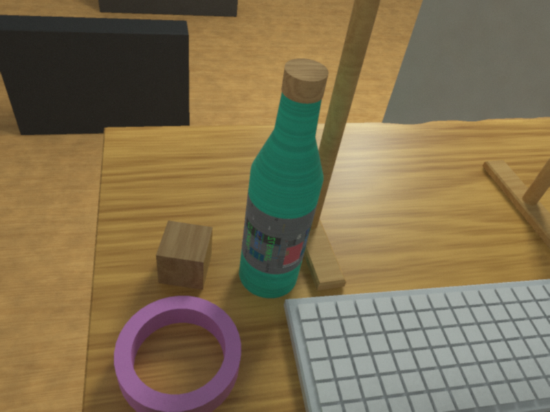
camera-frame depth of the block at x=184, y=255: 43 centimeters
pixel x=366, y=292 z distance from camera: 48 centimeters
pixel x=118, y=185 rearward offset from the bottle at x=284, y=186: 18 centimeters
